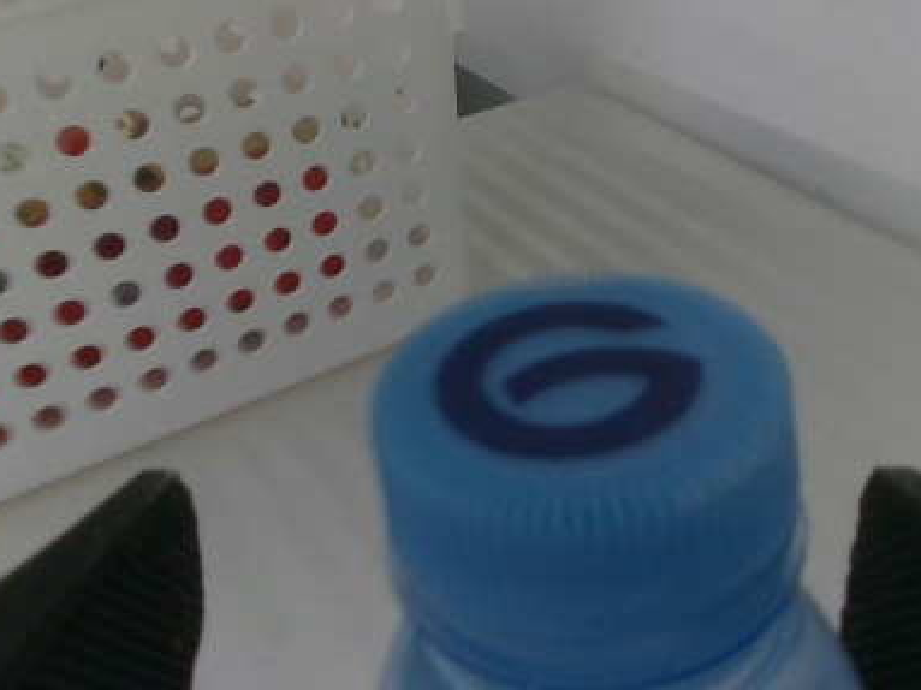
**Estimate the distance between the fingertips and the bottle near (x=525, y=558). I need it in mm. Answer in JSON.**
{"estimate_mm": 139}

